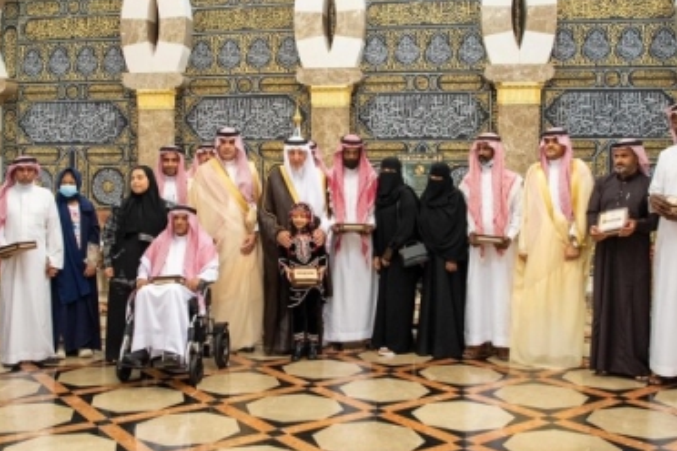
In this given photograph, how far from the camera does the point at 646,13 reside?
23.5ft

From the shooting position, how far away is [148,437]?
3.69 meters

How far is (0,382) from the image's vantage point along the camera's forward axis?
471cm

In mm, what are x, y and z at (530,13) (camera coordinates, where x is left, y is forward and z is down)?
(-1666, 6989, -1842)

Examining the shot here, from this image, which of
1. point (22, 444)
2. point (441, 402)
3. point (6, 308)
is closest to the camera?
point (22, 444)

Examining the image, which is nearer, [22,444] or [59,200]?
[22,444]

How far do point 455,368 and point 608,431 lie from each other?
4.55 ft

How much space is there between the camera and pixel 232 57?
7755 mm

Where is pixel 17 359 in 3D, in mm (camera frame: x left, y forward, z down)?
(2007, 5038, 835)

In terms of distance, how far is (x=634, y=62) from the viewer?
23.5 ft

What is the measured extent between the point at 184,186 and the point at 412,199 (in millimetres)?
1710

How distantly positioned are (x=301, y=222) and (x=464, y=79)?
111 inches

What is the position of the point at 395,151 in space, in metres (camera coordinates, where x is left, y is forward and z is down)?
(-0.53, 7.47, -0.68)

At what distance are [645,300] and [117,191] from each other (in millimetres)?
5207

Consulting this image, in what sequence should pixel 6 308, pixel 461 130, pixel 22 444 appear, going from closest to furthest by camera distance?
1. pixel 22 444
2. pixel 6 308
3. pixel 461 130

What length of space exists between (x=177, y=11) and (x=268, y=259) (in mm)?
3122

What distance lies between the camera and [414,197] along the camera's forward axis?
5.52 meters

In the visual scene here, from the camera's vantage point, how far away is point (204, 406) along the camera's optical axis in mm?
4197

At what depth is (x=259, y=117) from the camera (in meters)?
7.69

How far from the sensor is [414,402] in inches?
169

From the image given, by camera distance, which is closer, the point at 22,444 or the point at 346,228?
the point at 22,444

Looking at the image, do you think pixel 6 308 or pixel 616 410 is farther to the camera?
pixel 6 308

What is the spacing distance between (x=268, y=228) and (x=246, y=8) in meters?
3.09
